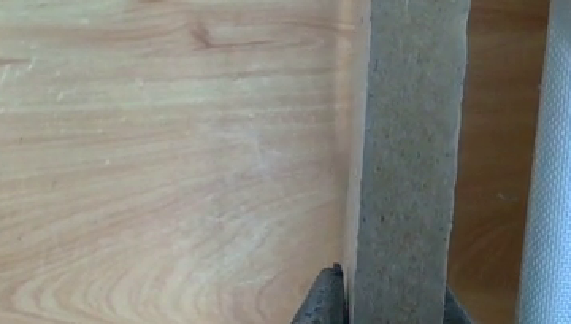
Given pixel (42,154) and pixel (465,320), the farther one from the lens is pixel (42,154).
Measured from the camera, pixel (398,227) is 0.090 meters away.
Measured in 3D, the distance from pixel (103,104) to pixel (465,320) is 0.167 meters.
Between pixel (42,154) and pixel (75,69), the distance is 0.031 meters.
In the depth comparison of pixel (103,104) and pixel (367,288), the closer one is pixel (367,288).
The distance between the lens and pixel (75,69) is 0.242 meters.
